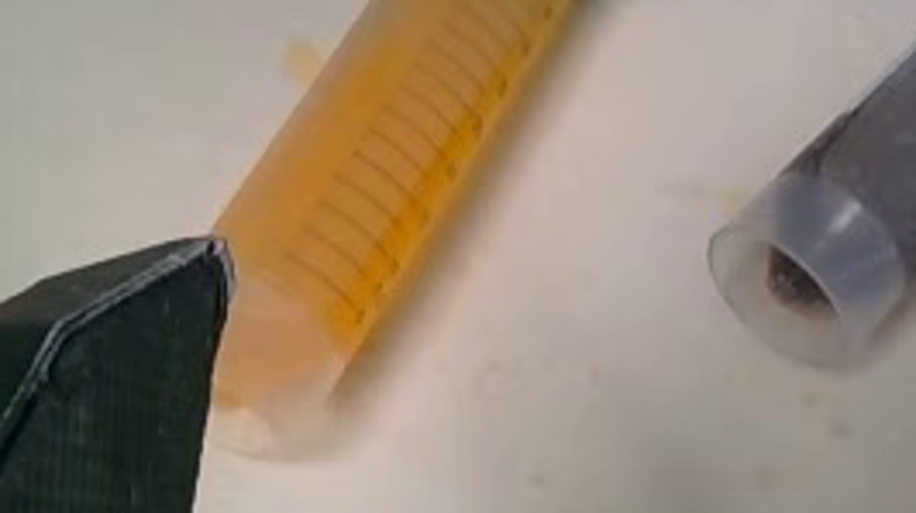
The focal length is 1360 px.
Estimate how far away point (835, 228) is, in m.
0.210
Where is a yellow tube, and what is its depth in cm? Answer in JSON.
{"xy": [359, 184], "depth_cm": 20.8}
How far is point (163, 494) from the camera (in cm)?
8.5
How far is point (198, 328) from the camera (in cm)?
9.2
